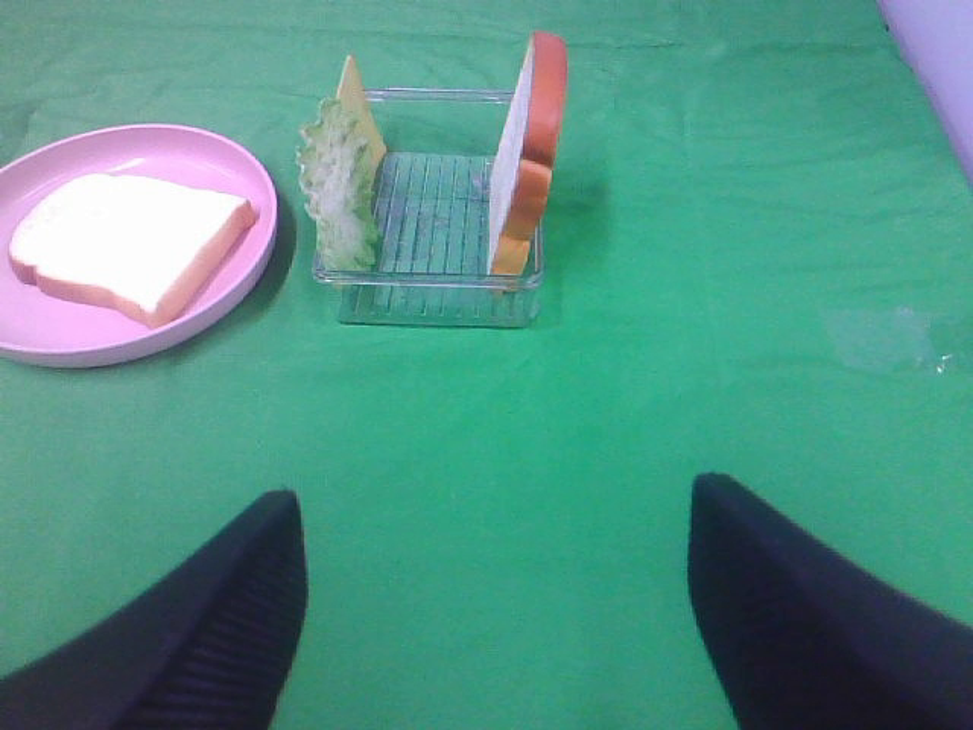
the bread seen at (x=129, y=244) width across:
0.13 metres.
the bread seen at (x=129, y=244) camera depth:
0.47 metres.
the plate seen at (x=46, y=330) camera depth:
0.45 metres.
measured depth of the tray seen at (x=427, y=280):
0.43 metres.
